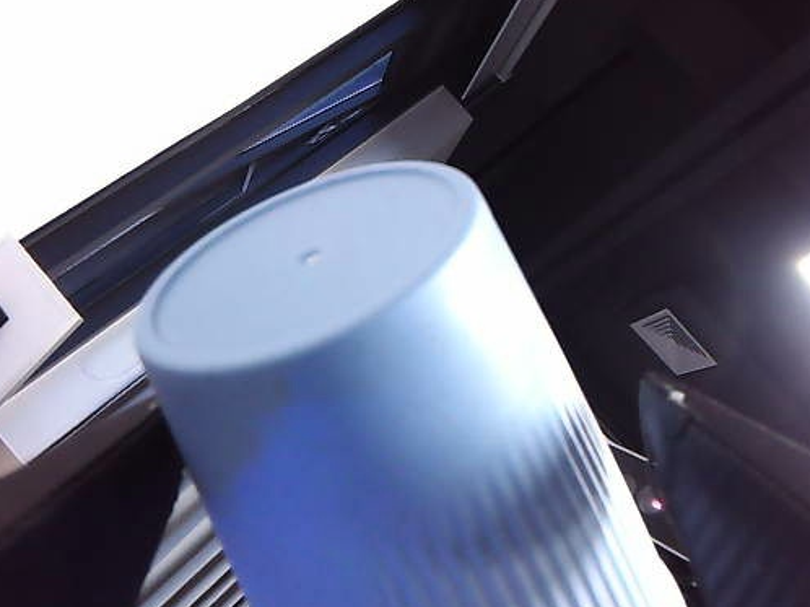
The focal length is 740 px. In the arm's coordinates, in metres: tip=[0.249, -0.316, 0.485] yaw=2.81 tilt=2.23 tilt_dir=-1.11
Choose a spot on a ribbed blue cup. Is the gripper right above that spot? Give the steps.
Ribbed blue cup: pixel (374, 415)
Going straight down, the gripper lands at: (241, 581)
Gap right in the image: about 0.009 m
Gap up in the image: about -0.036 m (measured parallel to the ground, though from here the point appears above the landing spot)
Image right, in the arm's axes = (cos(yaw), sin(yaw)) = (cos(2.81), sin(2.81)) = (-0.946, 0.326)
Image up, in the arm's axes = (-sin(yaw), cos(yaw)) = (-0.326, -0.946)
Move = gap right * image right + gap up * image up = 0.009 * (-0.946, 0.326) + (-0.036) * (-0.326, -0.946) = (0.003, 0.037) m
Target = tip + move = (0.249, -0.316) + (0.003, 0.037) = (0.252, -0.279) m
Length of the move = sqrt(0.003^2 + 0.037^2) = 0.037 m
Lined up (within 0.02 m)? 0.037 >= 0.02, so no
